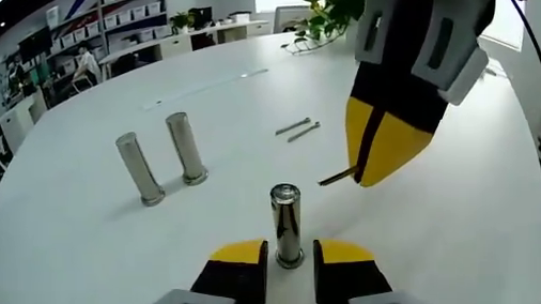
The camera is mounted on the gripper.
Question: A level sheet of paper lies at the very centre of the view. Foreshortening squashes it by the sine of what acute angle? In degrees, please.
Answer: 35 degrees

